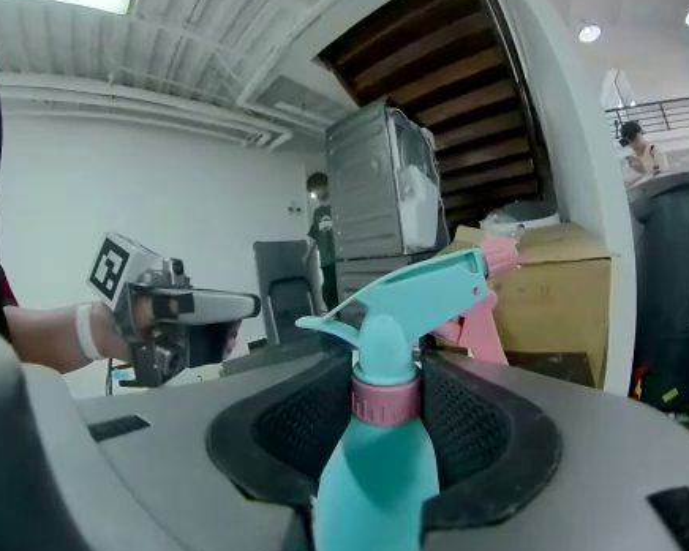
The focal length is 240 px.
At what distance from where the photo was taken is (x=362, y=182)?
3.906 ft

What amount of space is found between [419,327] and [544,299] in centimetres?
60.8

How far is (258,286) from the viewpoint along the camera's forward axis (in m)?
2.355

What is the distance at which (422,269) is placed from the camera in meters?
0.102

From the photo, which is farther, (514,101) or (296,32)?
(514,101)

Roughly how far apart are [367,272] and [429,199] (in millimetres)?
517

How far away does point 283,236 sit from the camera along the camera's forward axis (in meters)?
2.695

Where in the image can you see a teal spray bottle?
[378,477]

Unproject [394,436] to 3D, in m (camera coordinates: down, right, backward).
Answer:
(0.077, 0.020, -0.105)

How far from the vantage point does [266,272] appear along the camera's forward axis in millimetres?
2366

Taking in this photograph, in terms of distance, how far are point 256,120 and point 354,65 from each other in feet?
3.689

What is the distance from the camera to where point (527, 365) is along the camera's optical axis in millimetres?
508

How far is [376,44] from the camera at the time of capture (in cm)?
121.4

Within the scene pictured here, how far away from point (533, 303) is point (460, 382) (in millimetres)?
618

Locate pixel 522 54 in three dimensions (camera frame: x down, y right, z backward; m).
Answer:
(-1.664, 1.295, -1.006)

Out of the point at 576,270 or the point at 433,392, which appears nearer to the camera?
the point at 433,392

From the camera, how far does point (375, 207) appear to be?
1.161 metres

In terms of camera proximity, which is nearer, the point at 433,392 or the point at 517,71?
the point at 433,392
